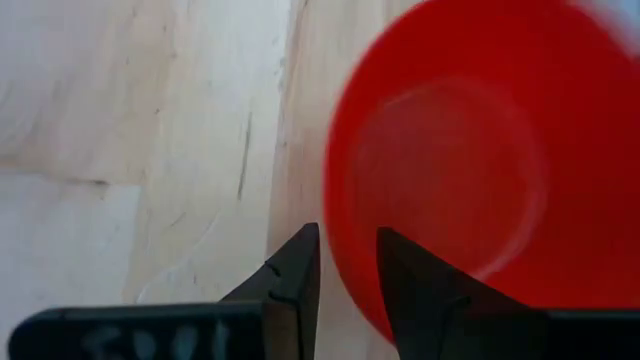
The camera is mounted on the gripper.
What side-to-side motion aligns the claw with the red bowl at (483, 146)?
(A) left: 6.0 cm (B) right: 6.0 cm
B
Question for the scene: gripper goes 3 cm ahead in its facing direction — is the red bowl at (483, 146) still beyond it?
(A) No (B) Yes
B
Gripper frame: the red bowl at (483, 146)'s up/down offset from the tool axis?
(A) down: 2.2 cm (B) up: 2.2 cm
B
